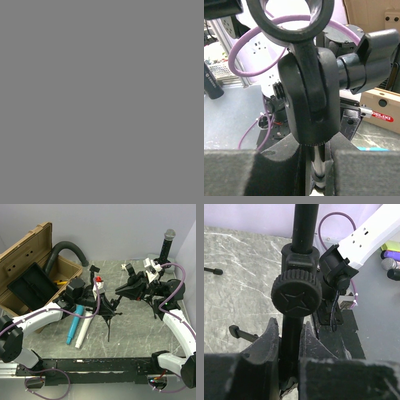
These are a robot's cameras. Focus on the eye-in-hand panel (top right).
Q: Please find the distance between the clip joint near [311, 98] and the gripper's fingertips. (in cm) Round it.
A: From the end effector fingertips to the clip joint near [311, 98] it is 8 cm.
